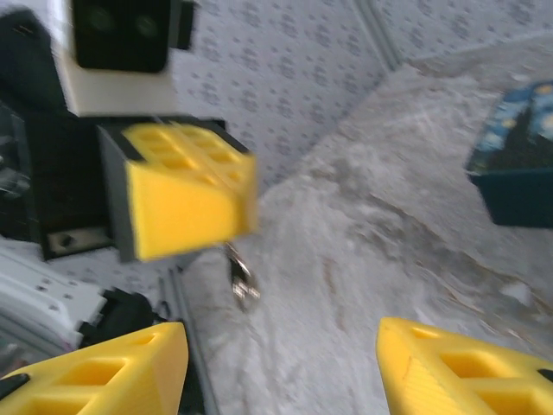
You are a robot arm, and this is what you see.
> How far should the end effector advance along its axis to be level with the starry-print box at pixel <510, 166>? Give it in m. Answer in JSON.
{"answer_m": 0.199}
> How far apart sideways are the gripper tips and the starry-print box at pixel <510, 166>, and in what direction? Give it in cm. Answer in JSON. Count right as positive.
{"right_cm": 19.3}
